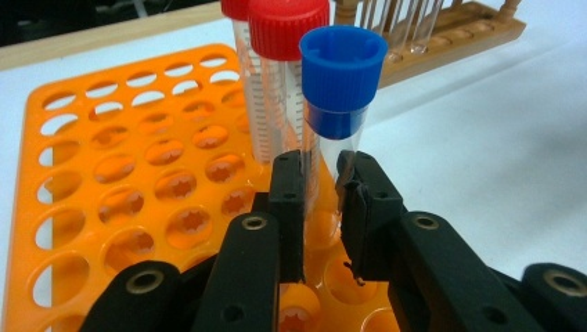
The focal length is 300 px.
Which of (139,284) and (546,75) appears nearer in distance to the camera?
(139,284)

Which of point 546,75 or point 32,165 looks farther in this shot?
point 546,75

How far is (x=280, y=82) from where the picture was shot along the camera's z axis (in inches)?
2.79

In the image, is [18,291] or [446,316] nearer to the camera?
[446,316]

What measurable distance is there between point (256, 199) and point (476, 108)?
0.735 ft

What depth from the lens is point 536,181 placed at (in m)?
0.192

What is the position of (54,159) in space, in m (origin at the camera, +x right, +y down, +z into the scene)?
(-0.114, -0.003, 0.143)

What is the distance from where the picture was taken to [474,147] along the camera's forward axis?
21.1 cm

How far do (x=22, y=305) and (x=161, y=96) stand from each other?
120 mm

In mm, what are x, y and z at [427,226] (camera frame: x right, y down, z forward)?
(32, 14, 73)

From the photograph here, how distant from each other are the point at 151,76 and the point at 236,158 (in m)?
0.105

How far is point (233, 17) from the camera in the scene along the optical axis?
90 mm

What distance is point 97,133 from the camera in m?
0.151

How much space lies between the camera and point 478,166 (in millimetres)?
200

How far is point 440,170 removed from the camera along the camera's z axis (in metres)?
0.198

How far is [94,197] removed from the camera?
12.5 centimetres
